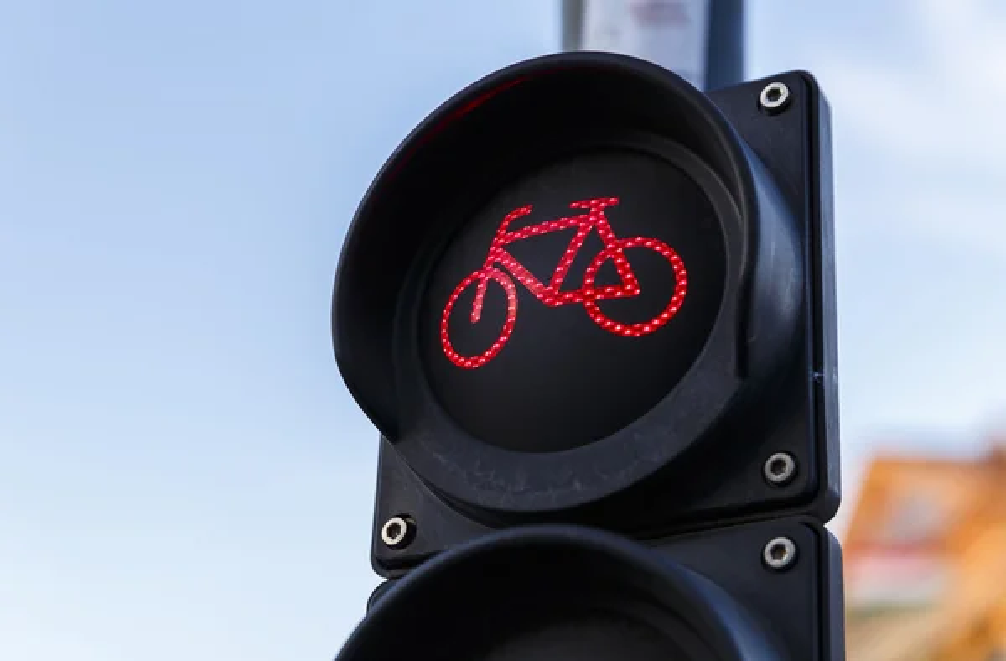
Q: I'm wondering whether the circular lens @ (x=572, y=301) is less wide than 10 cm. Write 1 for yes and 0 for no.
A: 0
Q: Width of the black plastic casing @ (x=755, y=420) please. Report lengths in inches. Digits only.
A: 9.1
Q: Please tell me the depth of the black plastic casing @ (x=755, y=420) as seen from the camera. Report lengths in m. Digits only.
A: 1.390
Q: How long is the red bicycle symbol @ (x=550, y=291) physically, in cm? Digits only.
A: 13.6
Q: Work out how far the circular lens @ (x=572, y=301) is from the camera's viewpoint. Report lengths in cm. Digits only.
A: 144.7
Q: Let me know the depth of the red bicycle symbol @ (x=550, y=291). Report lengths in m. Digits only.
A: 1.458
